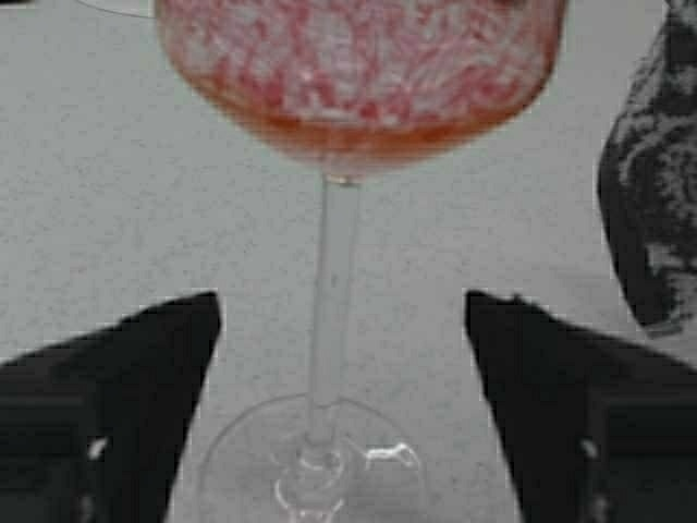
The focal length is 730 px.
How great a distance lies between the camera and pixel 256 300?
286 mm

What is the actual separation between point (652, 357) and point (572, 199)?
0.968 ft

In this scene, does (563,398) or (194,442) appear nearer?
(563,398)

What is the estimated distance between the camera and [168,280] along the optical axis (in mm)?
293

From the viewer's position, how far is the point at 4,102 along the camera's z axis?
43.2cm

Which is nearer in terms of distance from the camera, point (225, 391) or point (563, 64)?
point (225, 391)

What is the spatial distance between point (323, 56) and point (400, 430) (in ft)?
0.470

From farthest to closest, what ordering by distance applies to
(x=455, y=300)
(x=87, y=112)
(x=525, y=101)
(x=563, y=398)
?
(x=87, y=112), (x=455, y=300), (x=525, y=101), (x=563, y=398)

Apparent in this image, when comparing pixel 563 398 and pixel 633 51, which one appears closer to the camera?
pixel 563 398

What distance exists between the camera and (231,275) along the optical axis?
11.77 inches

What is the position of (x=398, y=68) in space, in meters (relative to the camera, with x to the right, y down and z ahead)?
(0.008, -0.035, 0.118)

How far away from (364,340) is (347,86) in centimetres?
16.0

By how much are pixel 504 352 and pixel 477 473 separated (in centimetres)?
11.2

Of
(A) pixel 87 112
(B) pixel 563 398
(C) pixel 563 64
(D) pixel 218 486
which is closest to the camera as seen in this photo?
(B) pixel 563 398

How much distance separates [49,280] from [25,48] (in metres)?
0.303

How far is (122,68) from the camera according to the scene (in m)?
0.494

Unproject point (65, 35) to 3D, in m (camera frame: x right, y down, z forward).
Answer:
(-0.214, -0.188, 0.544)

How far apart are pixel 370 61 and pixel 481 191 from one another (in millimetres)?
267

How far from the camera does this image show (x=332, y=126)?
0.123 m

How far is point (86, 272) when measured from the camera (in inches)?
11.58

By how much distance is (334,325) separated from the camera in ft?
0.599

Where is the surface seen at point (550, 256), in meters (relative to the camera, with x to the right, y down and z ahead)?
(0.090, -0.013, 0.327)

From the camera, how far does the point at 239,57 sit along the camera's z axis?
0.122m
